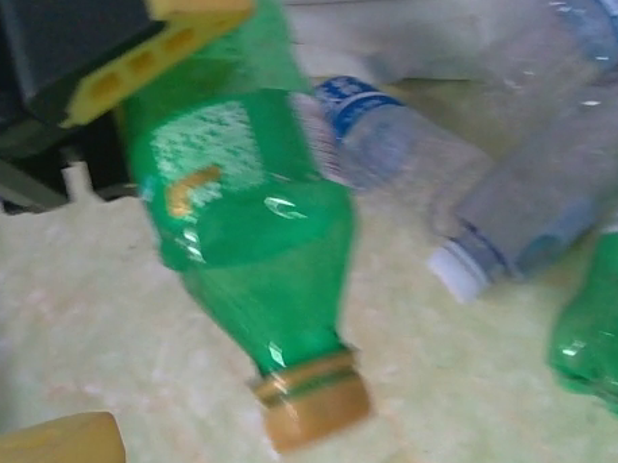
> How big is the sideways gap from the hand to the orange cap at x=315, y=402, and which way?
For the orange cap at x=315, y=402: 0.7 in left.
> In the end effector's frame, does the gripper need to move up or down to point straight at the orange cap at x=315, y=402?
It's down.
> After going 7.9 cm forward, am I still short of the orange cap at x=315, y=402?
No
